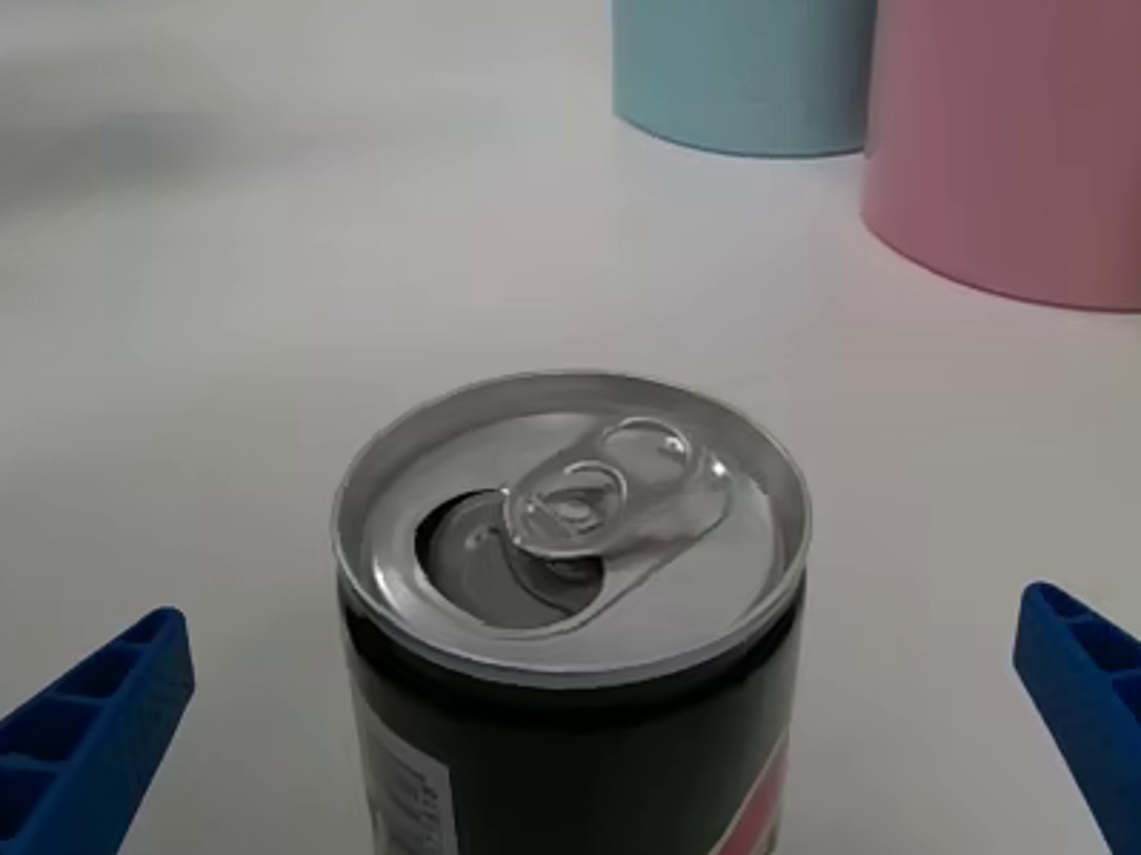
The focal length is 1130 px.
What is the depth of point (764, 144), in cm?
49.6
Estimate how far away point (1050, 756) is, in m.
0.219
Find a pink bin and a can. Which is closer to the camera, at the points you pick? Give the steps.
Pink bin: at (1088, 27), depth ≈ 33.8 cm
Can: at (573, 667), depth ≈ 10.5 cm
Comparison: 10.5 < 33.8
Answer: can
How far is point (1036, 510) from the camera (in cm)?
28.7
